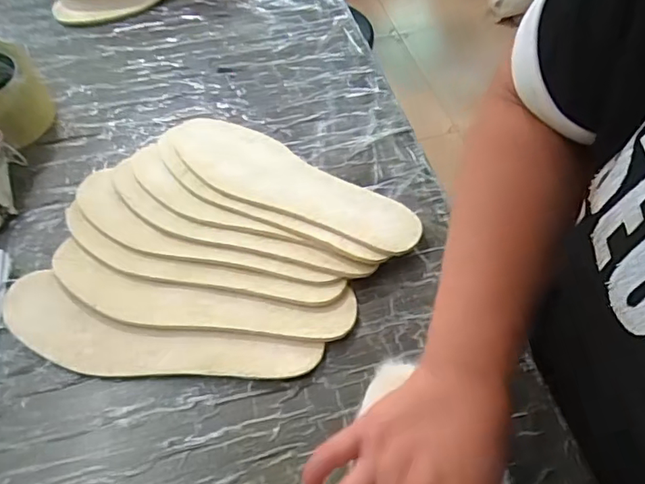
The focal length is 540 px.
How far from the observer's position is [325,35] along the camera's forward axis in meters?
0.67

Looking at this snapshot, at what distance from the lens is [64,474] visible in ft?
1.29

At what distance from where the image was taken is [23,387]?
430 mm

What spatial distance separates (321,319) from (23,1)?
0.58m

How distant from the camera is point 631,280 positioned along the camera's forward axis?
24.6cm

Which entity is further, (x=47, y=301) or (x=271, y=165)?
(x=271, y=165)

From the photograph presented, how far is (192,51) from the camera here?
64.3cm

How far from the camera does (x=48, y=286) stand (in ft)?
1.53

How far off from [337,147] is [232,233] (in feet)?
0.51

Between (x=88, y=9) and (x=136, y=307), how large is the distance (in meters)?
0.43

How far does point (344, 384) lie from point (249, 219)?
6.69 inches

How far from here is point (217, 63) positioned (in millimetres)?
636

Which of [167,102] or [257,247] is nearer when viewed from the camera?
[257,247]

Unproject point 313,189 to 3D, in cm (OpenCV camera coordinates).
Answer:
(-0.8, -5.0, 51.1)

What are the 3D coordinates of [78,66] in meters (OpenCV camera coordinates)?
(-0.287, -0.205, 0.628)

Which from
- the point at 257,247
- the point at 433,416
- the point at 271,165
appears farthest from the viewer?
the point at 271,165

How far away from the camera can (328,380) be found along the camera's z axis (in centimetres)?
43.4

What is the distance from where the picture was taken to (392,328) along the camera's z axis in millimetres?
457

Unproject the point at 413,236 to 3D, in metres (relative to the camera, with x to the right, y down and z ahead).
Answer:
(0.081, -0.005, 0.481)

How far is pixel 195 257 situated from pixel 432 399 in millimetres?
247

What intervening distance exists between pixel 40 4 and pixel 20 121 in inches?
9.35

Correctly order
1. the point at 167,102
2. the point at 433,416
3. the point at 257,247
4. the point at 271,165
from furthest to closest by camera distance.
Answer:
1. the point at 167,102
2. the point at 271,165
3. the point at 257,247
4. the point at 433,416
